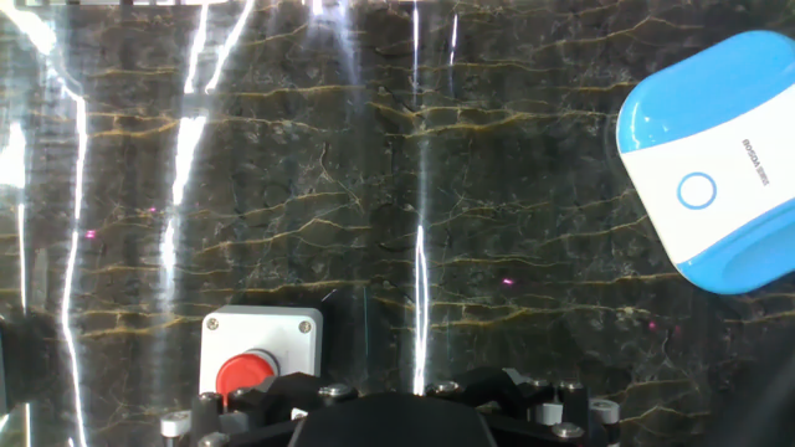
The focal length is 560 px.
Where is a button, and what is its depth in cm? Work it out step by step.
Pixel: (698, 190)
Opposite edges: (696, 173), (696, 209)
Span in pixels = 209 − 173 = 36 px
Actual span ≈ 2.5 cm
Depth = focal length × actual span / span in pixels = 560 × 2.5 / 36 = 38.9 cm
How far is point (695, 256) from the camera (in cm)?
40.6
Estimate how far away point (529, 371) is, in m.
0.42
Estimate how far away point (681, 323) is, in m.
0.43
